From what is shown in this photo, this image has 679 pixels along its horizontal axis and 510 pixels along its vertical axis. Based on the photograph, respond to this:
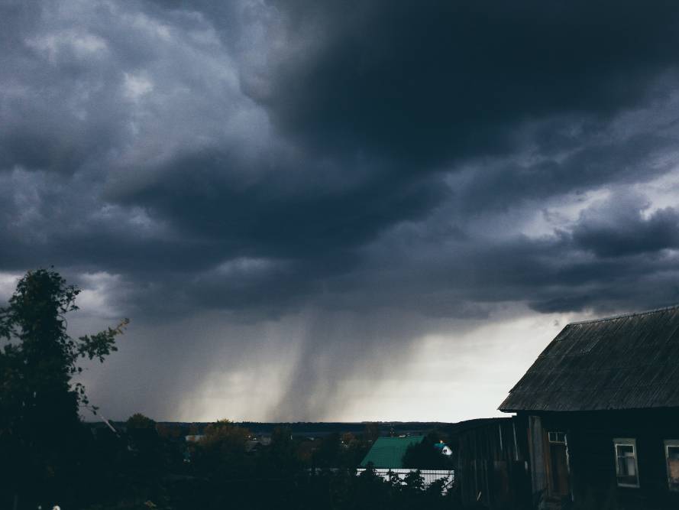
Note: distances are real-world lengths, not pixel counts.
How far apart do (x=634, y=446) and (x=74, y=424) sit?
16.9 metres

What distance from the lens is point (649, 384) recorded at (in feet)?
68.4

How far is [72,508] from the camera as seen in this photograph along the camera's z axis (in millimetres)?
14248

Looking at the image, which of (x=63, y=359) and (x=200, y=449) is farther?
(x=200, y=449)

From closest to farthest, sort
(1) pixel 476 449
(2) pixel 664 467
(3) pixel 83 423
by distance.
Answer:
1. (3) pixel 83 423
2. (2) pixel 664 467
3. (1) pixel 476 449

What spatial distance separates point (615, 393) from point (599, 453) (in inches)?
84.9

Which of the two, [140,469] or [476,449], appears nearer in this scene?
[140,469]

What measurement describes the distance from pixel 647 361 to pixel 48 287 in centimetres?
1894

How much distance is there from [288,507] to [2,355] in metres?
10.8

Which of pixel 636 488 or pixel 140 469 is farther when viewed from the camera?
pixel 636 488

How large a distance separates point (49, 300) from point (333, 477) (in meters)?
12.6

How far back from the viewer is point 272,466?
74.4 ft

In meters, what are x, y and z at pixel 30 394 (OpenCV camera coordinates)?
(-6.79, 3.06, 14.17)

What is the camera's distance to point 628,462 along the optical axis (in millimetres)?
21266

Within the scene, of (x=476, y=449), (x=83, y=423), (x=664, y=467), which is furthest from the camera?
(x=476, y=449)

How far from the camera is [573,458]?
22.9 metres

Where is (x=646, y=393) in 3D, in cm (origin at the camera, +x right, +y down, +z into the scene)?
(972, 437, 2060)

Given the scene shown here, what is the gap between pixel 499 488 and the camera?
25.2 meters

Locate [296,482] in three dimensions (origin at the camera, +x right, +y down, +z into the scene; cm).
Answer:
(-149, 789, 2242)

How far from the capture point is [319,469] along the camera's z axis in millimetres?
24776

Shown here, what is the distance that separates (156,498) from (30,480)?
2779 millimetres

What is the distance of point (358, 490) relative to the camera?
22479 mm

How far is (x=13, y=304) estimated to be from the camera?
15.0m
